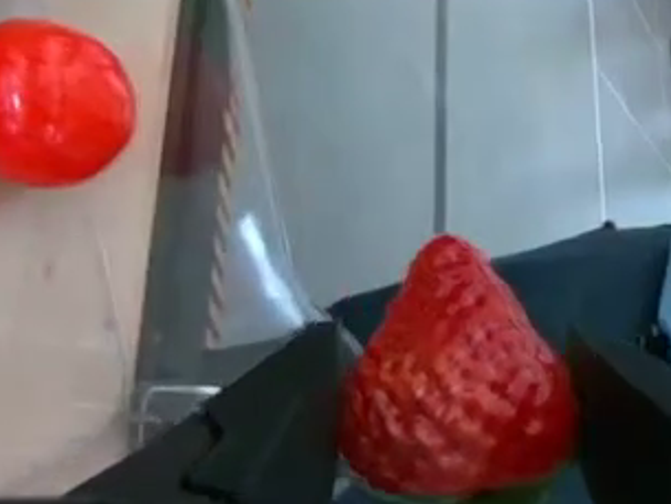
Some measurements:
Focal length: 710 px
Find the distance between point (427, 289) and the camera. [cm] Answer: Around 10.5 cm.
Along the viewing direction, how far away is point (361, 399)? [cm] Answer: It's 9.6 cm away.
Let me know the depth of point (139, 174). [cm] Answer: The depth is 29.8 cm.
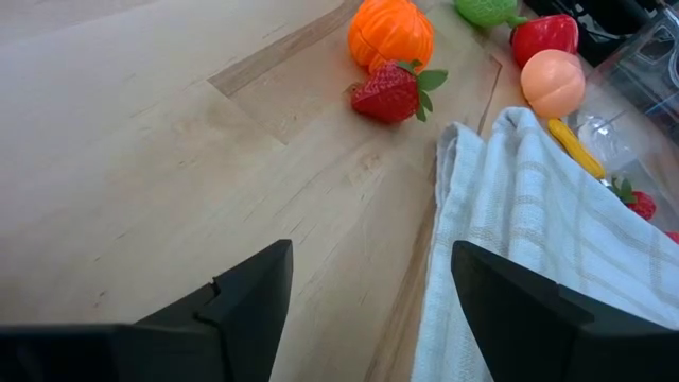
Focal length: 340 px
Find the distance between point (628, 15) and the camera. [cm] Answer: Around 71.4 cm.
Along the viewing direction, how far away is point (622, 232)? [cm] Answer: It's 19.9 cm away.
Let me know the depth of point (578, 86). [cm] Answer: The depth is 28.9 cm.
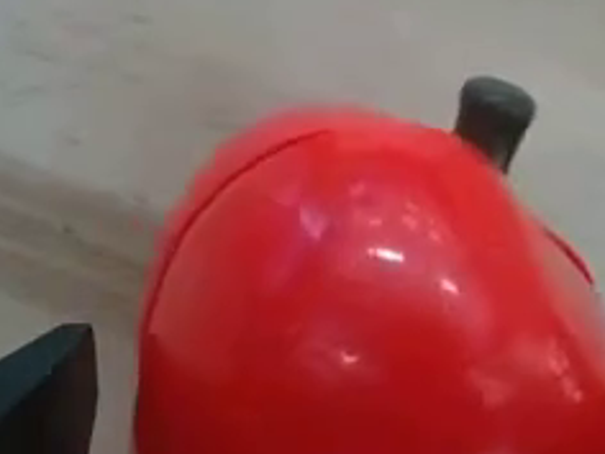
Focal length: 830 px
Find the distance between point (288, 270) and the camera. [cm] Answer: Around 8.5 cm.
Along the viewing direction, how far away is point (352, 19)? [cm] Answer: It's 12.7 cm away.
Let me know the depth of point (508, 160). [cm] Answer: The depth is 12.9 cm.
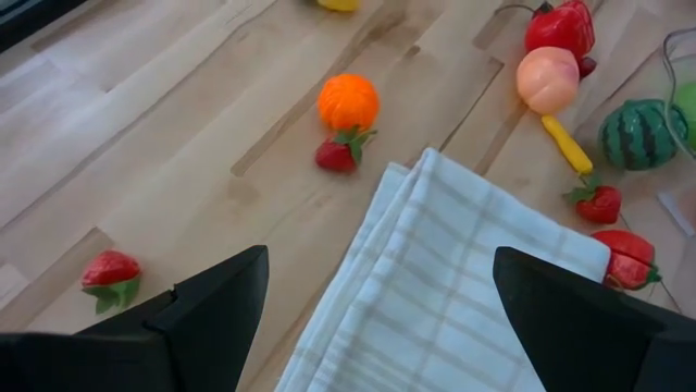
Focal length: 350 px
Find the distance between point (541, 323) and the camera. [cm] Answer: Around 8.5 cm.
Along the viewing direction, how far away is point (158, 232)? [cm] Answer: It's 26.8 cm away.
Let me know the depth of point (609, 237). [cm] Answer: The depth is 27.4 cm.
